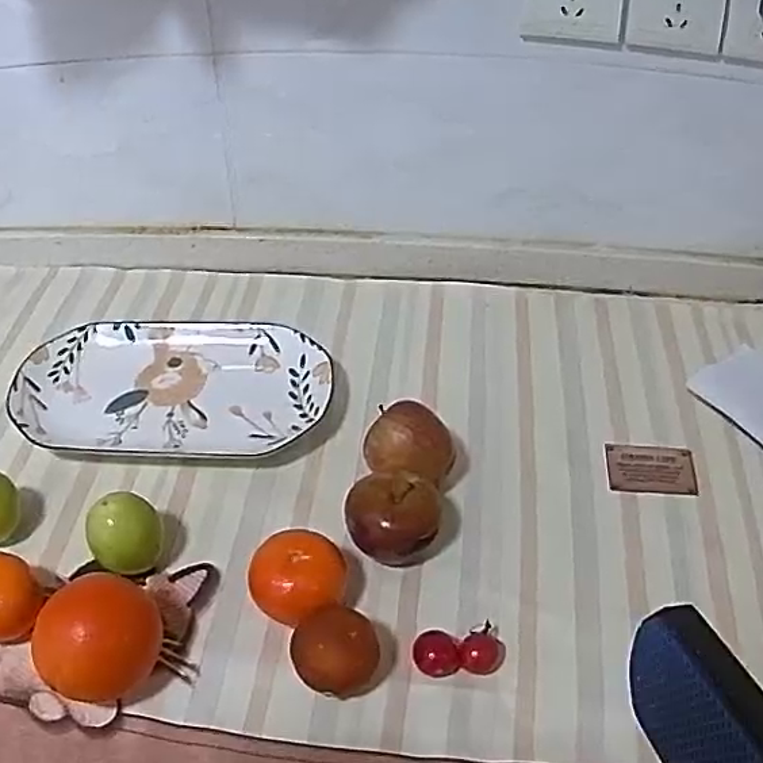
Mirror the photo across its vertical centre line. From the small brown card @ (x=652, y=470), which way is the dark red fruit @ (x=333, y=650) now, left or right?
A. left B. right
B. right
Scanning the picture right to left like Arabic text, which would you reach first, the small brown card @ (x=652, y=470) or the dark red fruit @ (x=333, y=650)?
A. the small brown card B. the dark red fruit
A. the small brown card
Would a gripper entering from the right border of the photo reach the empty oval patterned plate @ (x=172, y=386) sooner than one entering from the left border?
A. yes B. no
B. no
